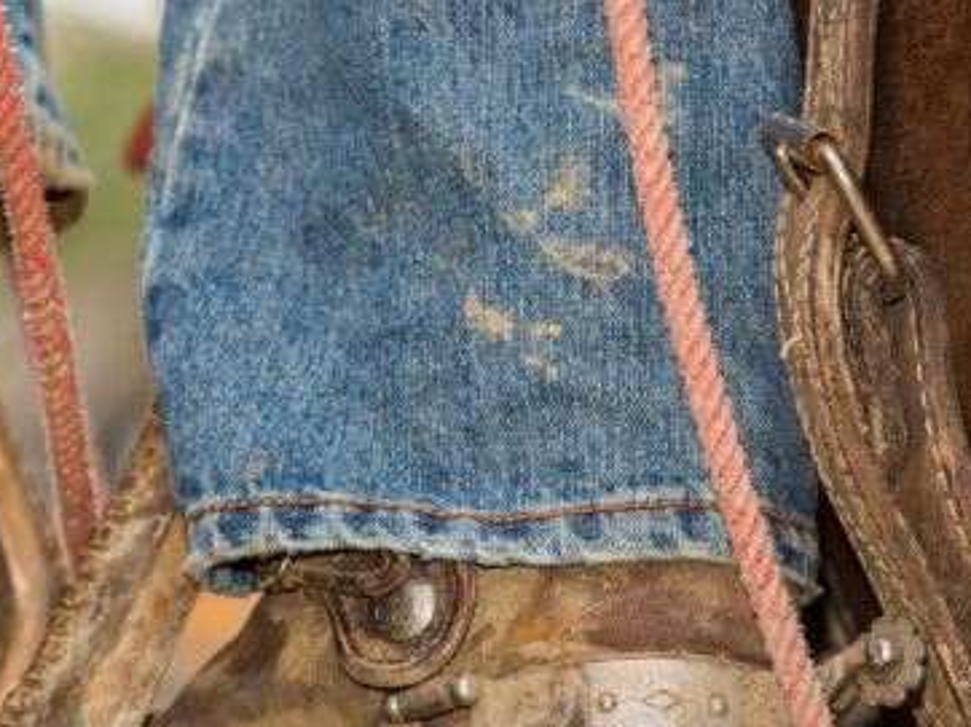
The distance from the camera to the metal buckle at x=840, y=175 is 886 mm.
The distance from the camera to the jean cuff at x=476, y=537 is 915 mm.
The distance from the camera to the surface at x=543, y=521 is 910 mm.
